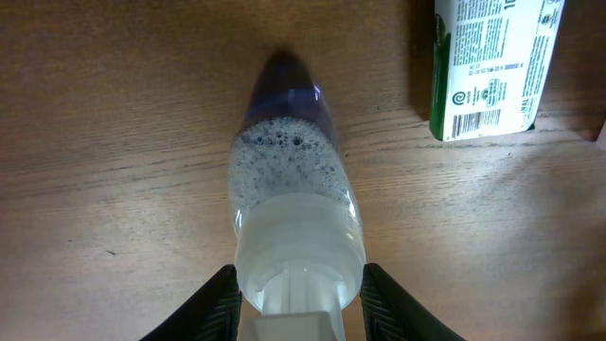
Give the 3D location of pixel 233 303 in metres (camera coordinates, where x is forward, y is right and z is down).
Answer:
(0.087, -0.020, 0.038)

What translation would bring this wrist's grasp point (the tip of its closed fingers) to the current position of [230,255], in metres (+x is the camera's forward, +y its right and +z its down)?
(0.170, -0.062, 0.039)

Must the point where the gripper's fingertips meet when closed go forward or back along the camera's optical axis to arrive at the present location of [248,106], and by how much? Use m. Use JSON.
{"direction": "forward", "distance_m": 0.102}

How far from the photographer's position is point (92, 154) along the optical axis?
21.3cm

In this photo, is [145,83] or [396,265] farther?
[396,265]

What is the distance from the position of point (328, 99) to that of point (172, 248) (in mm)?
181

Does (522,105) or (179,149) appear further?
(179,149)

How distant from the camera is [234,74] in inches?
7.33

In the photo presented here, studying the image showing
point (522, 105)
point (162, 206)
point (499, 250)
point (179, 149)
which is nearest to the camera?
point (522, 105)

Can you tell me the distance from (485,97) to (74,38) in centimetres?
23.3

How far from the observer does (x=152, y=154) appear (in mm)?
214

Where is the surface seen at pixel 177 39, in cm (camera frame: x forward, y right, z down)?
(17.5, -7.2, -7.6)

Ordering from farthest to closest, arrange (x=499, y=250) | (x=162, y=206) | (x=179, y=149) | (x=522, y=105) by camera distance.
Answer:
(x=499, y=250)
(x=162, y=206)
(x=179, y=149)
(x=522, y=105)

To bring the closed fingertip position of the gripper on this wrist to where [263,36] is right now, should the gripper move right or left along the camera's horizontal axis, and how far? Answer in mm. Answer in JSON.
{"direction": "left", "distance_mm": 22}

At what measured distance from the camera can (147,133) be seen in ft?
0.674

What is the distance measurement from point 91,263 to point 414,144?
0.288 meters

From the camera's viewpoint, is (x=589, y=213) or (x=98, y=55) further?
(x=589, y=213)

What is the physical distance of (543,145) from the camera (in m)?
0.214

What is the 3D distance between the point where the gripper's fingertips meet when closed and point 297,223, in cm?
1.9

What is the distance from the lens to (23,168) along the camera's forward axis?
8.59 inches

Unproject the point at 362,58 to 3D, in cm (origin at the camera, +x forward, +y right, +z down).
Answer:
(18.2, 3.5, -6.7)

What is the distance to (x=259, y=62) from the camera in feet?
0.600

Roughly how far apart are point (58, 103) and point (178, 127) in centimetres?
7.5

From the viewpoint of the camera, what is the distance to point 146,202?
0.235 m

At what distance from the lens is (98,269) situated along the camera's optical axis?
0.273 metres

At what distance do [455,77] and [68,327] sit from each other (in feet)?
1.375

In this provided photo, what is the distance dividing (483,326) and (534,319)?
5.3 centimetres
